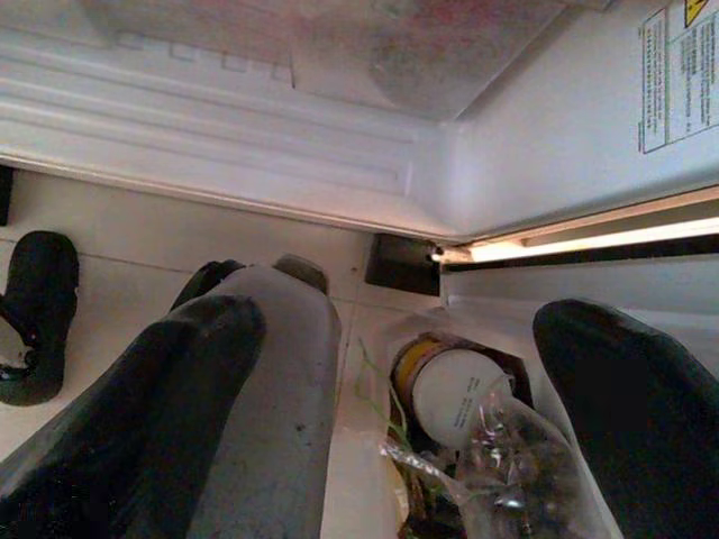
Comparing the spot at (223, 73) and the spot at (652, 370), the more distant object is the spot at (223, 73).
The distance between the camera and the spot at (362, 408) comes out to 610 millimetres.
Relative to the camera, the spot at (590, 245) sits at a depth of 236 millimetres.
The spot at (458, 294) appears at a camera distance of 476 millimetres.
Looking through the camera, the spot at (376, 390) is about 606 millimetres away.
